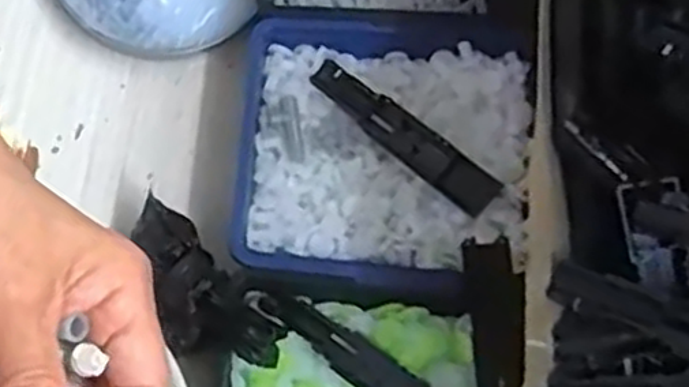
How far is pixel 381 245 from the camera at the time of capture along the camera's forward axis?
19.29 inches

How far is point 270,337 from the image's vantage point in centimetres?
43.9

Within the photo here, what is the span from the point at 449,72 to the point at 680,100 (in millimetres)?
136

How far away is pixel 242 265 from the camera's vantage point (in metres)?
0.47

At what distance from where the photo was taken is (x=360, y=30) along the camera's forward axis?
51.3 cm

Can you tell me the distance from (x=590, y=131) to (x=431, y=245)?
0.11 metres

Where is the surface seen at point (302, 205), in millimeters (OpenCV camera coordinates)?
(-25, 6, 495)

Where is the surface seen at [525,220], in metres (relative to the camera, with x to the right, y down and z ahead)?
(0.091, 0.014, 0.490)

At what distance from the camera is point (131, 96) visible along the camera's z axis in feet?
1.75

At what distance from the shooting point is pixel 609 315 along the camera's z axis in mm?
381

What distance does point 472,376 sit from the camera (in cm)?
46.2

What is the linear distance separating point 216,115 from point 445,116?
0.14 metres

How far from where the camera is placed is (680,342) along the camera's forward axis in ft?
1.23

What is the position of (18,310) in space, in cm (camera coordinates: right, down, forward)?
(-9.3, 3.4, 23.9)

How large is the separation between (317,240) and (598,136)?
0.501 feet

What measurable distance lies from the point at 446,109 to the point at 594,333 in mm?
168

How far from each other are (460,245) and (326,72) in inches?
4.83

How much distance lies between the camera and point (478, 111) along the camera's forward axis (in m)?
0.51
